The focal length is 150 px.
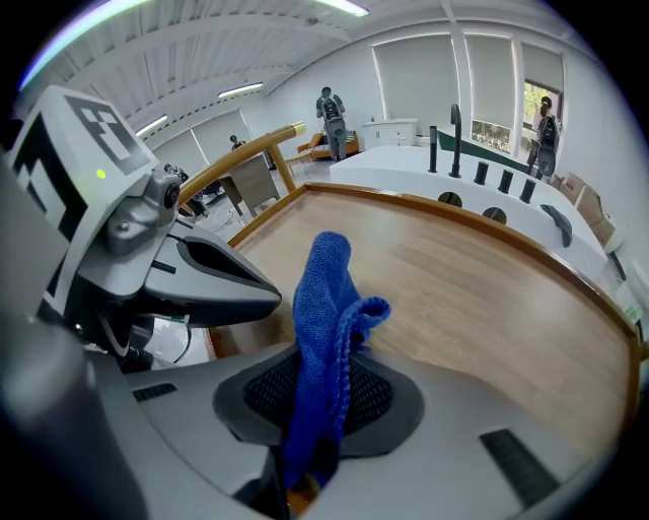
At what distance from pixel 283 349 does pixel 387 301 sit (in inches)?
3.49

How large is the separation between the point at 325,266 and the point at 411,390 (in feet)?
0.272

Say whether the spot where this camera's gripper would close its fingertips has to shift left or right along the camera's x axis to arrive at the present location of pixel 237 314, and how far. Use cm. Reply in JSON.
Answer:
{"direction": "left", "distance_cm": 4.9}

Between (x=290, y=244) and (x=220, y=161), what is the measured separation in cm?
19.1

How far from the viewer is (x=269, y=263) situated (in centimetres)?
19.9

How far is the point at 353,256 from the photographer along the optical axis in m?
0.162

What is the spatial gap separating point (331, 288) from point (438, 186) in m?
0.731

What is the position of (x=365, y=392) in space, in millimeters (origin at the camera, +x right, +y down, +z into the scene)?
(24, 64, 66)

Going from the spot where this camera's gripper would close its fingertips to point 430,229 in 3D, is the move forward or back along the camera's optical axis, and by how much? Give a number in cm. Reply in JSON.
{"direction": "forward", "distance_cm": 4.4}

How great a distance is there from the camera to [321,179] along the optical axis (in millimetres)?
2561

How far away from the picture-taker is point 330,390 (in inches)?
3.11

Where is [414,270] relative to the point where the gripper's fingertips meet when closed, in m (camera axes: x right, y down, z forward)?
(0.093, -0.052, 0.023)

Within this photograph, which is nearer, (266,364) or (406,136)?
(266,364)

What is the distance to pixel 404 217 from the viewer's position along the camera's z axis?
17.4 centimetres

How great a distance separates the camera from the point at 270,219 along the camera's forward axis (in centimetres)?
28.2

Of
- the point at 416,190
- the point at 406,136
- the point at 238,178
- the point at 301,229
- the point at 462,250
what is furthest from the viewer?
the point at 406,136

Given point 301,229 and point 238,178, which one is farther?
point 238,178

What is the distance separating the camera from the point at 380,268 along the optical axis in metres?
0.142

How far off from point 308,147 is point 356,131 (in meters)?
1.354

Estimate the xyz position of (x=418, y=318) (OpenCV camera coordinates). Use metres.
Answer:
(0.075, 0.038, 0.104)

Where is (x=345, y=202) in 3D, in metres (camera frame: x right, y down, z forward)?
(0.041, -0.108, 0.236)

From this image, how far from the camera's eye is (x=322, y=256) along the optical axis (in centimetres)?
10.6

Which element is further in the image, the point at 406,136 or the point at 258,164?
the point at 406,136

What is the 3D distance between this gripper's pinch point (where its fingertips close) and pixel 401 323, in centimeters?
7.0

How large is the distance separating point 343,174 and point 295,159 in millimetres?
2502

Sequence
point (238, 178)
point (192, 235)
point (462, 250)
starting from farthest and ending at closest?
point (238, 178) → point (462, 250) → point (192, 235)

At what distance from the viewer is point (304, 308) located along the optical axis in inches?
3.81
